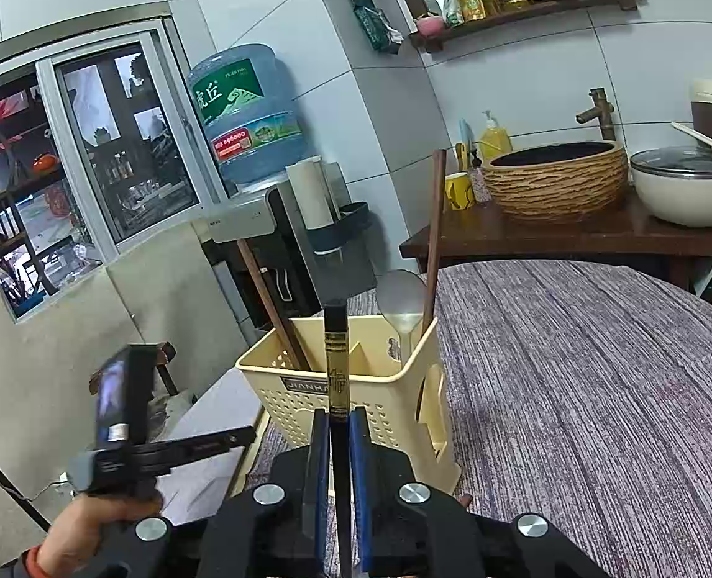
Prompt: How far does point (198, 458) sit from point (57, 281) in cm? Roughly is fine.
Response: 98 centimetres

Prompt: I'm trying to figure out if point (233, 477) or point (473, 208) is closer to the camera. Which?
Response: Point (233, 477)

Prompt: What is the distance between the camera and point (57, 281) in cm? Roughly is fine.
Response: 86 centimetres

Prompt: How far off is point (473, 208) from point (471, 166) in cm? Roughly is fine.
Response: 14 centimetres

